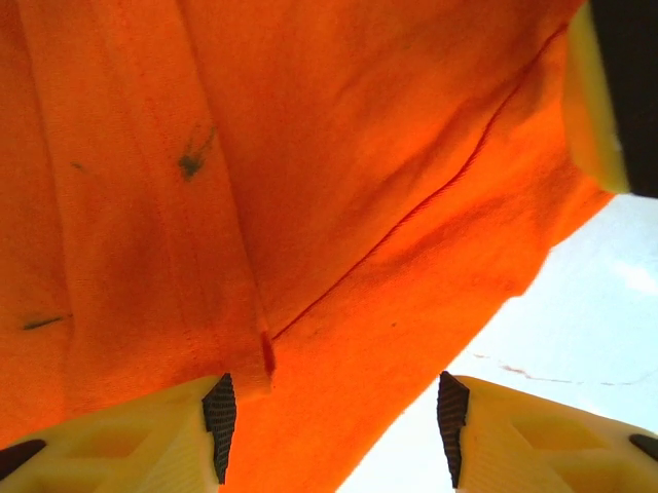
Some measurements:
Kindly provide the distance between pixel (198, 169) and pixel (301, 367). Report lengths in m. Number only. 0.069
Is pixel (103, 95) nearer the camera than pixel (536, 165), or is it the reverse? pixel (103, 95)
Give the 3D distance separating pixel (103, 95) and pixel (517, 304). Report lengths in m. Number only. 0.145
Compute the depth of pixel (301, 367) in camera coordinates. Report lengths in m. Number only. 0.130
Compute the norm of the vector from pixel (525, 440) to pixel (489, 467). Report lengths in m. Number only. 0.008
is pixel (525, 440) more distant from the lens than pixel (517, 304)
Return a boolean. false
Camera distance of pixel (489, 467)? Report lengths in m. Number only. 0.066
